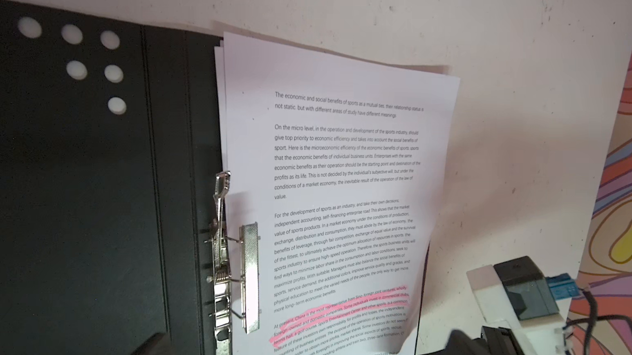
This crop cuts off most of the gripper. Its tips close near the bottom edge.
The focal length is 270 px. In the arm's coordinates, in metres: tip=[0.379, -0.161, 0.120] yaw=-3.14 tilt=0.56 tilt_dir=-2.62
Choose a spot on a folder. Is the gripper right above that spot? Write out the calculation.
Folder: at (35, 208)
Spot straight below the gripper: (226, 248)
Error right in the picture ≈ -0.091 m
Error up in the picture ≈ 0.035 m
Picture right, in the arm's axes = (cos(yaw), sin(yaw)) = (cos(-3.14), sin(-3.14)) = (-1.000, -0.002)
Picture up, in the arm's axes = (-sin(yaw), cos(yaw)) = (0.002, -1.000)
Move = error right × picture right + error up × picture up = -0.091 × (-1.000, -0.002) + 0.035 × (0.002, -1.000) = (0.091, -0.035) m
Goal = tip + move = (0.379, -0.161) + (0.091, -0.035) = (0.470, -0.196) m
Distance to move = √(0.091² + (-0.035)²) = 0.097 m
Lined up (within 0.02 m)? 0.097 ≥ 0.02, so no
